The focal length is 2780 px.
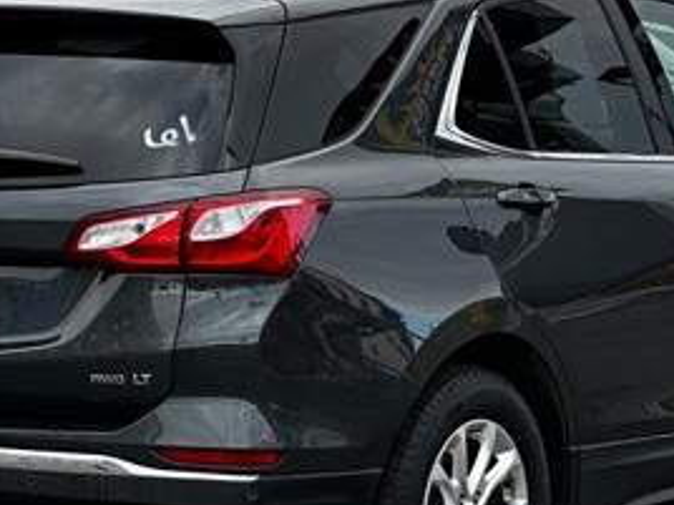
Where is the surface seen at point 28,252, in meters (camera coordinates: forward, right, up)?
(6.45, -0.71, 0.00)

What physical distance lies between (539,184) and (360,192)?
2.37 ft

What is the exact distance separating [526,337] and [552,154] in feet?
1.90

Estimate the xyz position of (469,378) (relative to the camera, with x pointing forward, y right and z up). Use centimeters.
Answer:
(680, 32, -31)

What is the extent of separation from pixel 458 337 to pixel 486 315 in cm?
12

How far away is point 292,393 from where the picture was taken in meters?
6.36

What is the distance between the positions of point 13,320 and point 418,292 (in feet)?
3.16

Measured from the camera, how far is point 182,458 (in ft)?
20.7

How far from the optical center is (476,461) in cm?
688

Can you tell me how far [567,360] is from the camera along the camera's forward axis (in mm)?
7124

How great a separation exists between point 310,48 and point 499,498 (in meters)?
1.23

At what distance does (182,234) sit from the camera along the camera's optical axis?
20.8 ft

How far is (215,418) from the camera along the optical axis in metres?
6.30

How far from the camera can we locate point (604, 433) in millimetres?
7317

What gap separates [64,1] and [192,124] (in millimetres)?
539

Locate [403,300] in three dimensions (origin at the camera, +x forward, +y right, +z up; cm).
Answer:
(658, 16, -11)

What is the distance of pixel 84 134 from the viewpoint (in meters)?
6.55

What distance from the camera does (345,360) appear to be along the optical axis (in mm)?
6445
